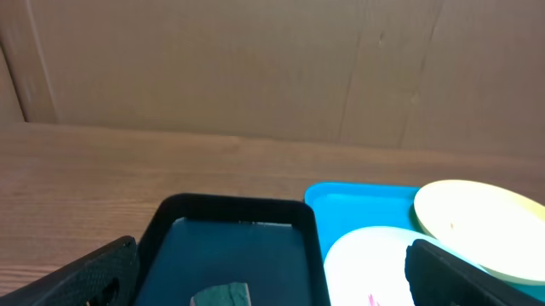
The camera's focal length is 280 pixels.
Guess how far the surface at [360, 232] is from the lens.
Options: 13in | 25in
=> 13in
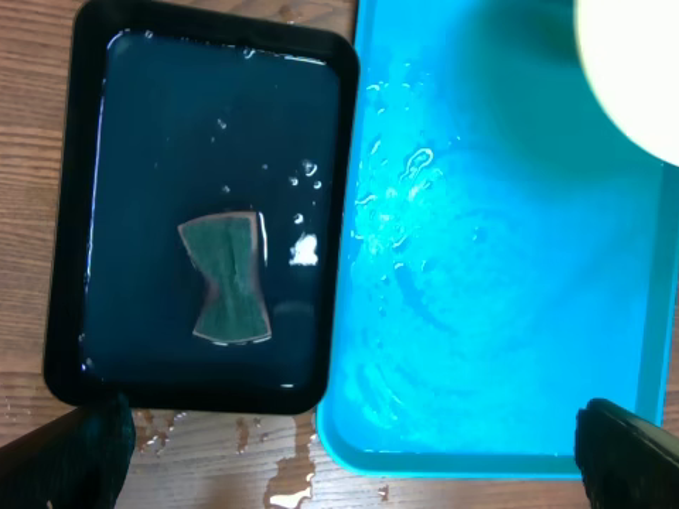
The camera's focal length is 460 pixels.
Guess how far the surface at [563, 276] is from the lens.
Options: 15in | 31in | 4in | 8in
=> 15in
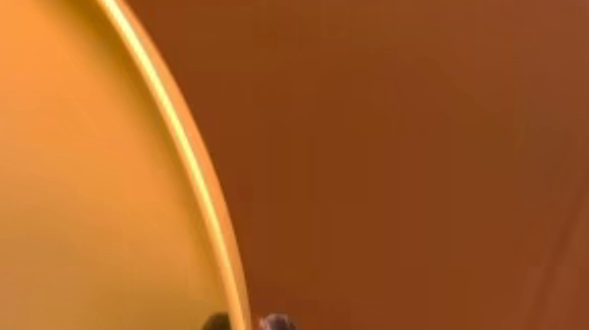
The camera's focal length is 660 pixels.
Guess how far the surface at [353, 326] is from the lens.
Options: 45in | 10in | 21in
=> 21in
